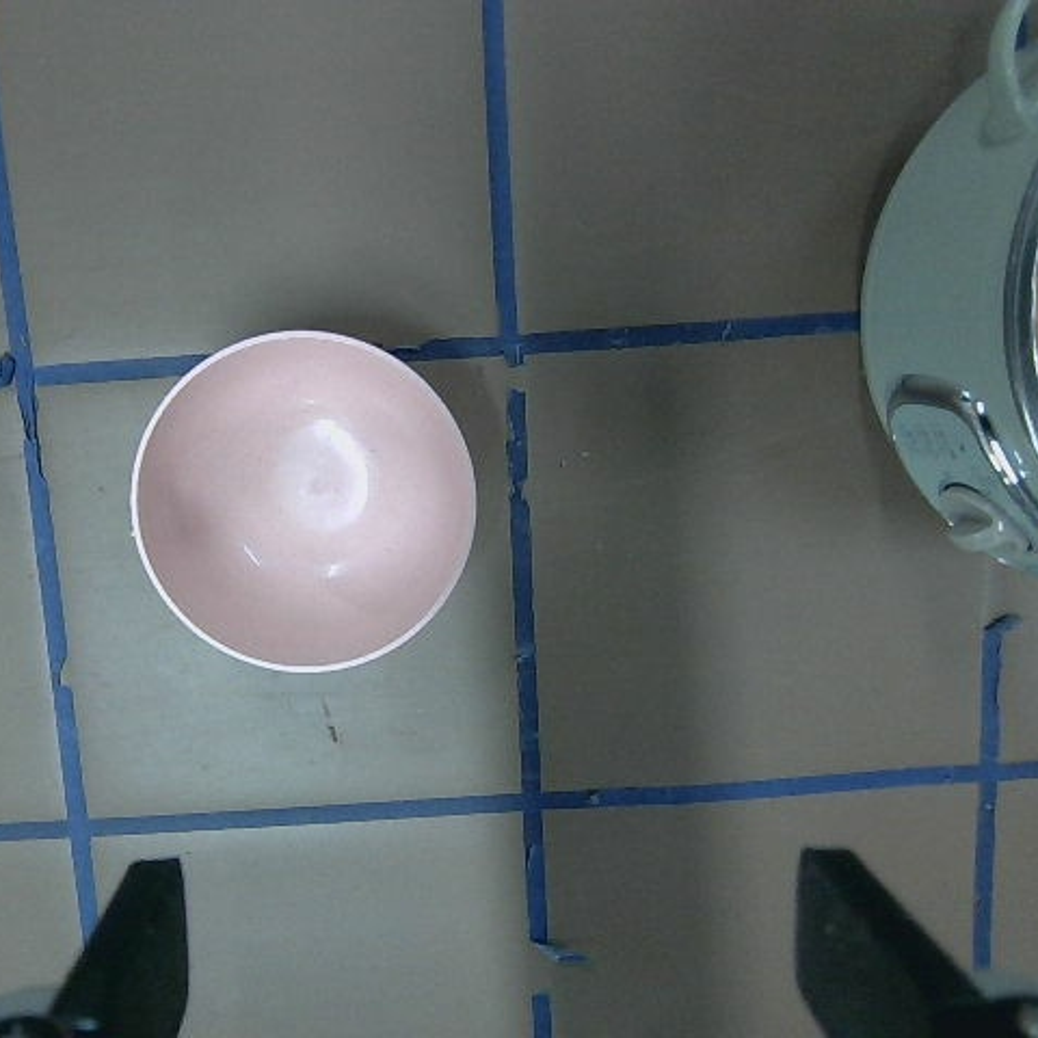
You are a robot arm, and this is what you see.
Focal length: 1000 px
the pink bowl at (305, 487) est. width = 15 centimeters
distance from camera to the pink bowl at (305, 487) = 49 centimeters
